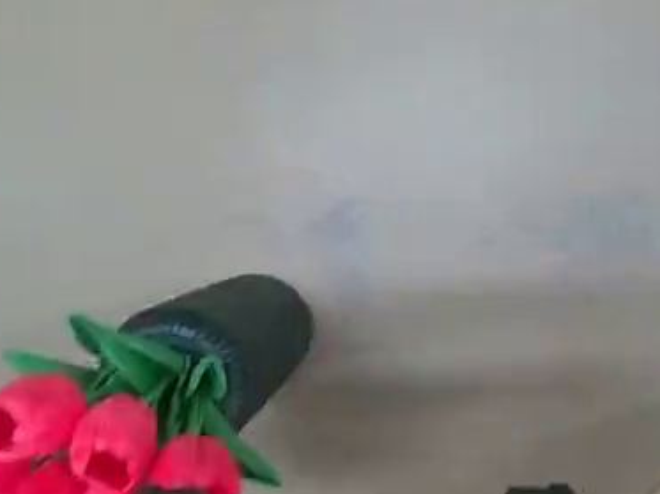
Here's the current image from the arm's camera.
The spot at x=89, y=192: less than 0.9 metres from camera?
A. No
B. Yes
B
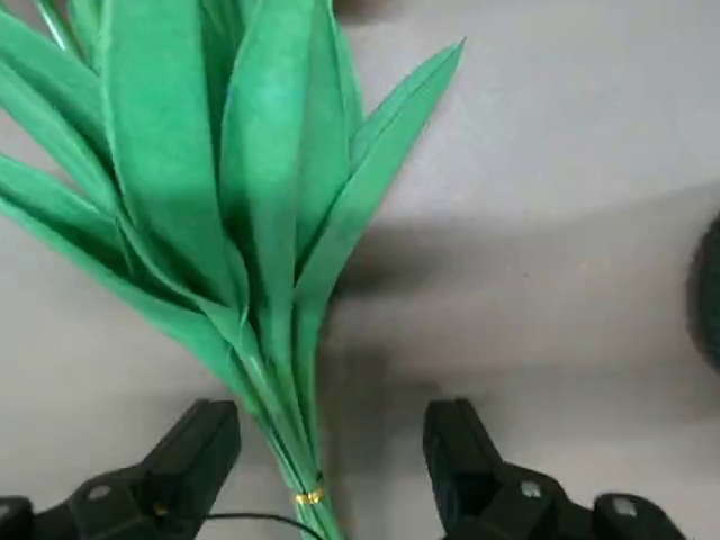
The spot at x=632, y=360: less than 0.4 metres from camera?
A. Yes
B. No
A
